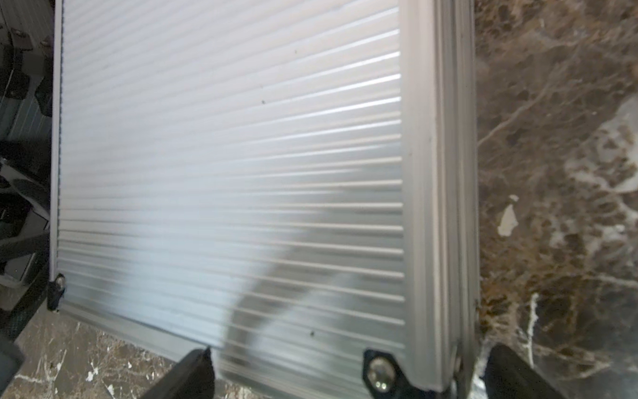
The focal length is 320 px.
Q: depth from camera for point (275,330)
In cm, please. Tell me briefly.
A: Roughly 9.6 cm.
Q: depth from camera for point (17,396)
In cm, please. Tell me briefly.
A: Roughly 40.0 cm.
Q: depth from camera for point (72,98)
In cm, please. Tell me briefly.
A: Roughly 17.1 cm.
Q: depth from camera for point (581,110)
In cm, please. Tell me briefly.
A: Roughly 10.0 cm.
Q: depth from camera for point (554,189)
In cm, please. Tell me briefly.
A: Roughly 10.5 cm.
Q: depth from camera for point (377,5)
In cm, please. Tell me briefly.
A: Roughly 7.6 cm.
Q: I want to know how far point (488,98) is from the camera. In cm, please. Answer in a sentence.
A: Its depth is about 11.7 cm.
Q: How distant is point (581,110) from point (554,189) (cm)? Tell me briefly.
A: approx 2.7 cm
